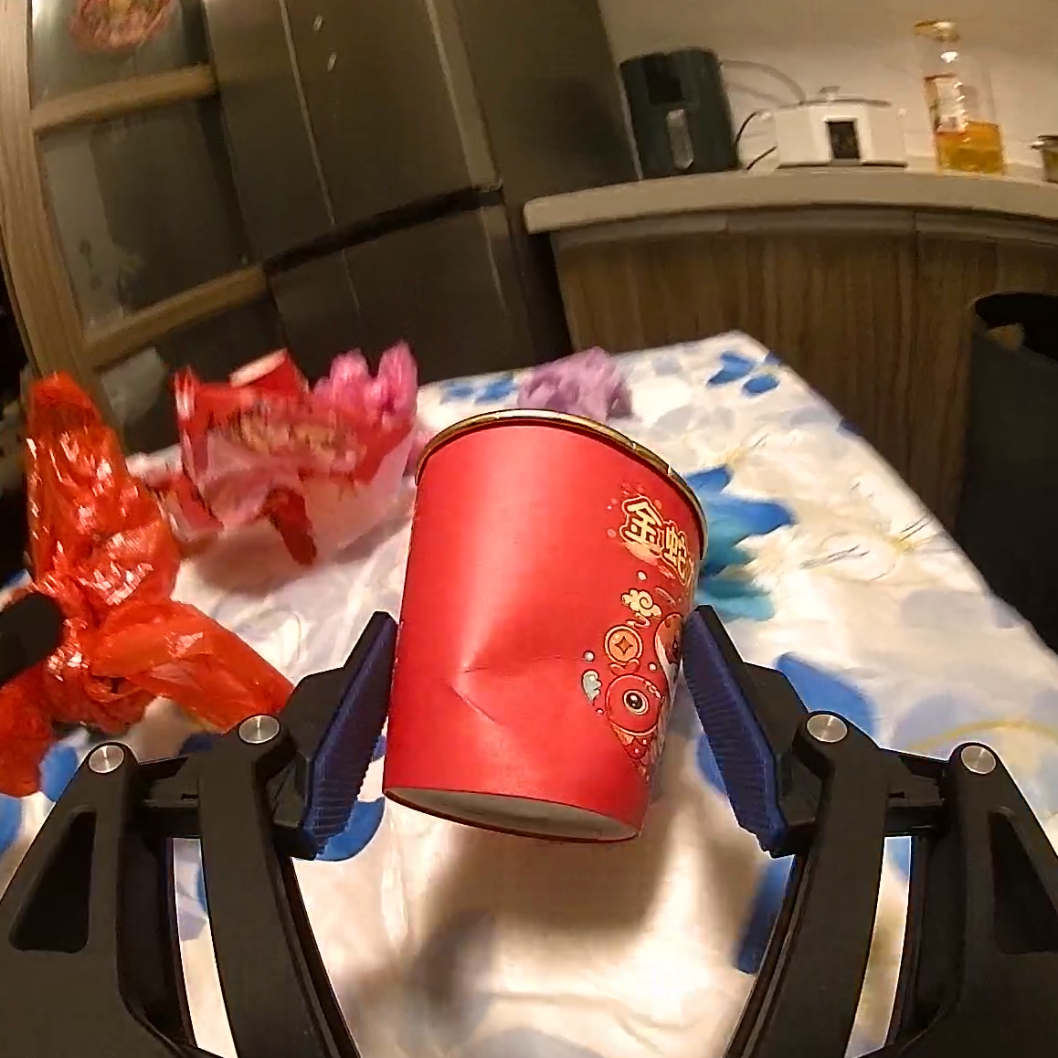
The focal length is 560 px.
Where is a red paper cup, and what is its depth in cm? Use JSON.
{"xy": [555, 539], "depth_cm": 10.8}
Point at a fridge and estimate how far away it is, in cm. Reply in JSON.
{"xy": [413, 65], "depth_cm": 69.9}
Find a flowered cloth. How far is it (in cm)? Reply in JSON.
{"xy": [484, 959], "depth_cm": 10.7}
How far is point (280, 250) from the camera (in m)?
1.095
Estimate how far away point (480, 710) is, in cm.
8.7
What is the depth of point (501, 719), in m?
0.086
